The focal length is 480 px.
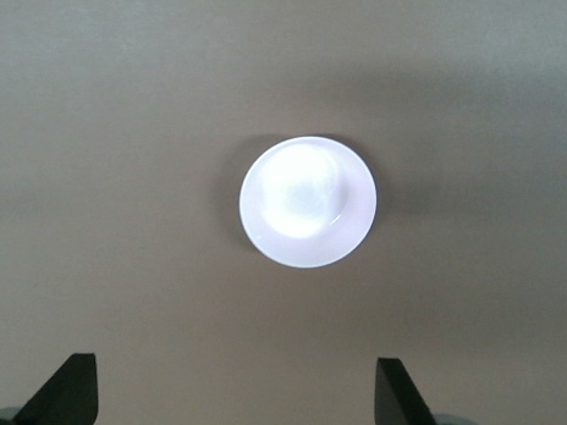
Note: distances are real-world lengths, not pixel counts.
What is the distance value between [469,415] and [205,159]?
1.333 ft

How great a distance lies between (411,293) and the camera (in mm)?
491

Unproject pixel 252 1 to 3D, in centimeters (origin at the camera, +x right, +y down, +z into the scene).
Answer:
(-2.7, -18.1, 40.1)

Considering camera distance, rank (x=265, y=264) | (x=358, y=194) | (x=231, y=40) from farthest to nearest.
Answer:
1. (x=265, y=264)
2. (x=358, y=194)
3. (x=231, y=40)

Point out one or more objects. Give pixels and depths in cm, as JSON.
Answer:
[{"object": "brown table", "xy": [18, 90], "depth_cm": 41.3}]

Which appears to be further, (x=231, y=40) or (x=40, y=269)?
(x=40, y=269)

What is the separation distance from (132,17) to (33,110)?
0.124 m

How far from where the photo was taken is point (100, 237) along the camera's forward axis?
0.458 m

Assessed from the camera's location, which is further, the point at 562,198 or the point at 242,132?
the point at 562,198

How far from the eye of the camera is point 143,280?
0.473m

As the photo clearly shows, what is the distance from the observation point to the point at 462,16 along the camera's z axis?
0.413 m

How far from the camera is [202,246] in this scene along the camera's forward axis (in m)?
0.466

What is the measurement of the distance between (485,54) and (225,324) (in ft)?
1.177

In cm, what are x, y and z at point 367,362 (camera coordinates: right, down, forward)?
(8.9, 16.0, 51.2)

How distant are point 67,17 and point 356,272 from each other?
0.356 metres

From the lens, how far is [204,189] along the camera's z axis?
17.69 inches

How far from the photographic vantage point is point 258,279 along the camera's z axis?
0.480 meters

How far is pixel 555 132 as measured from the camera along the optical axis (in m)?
0.448
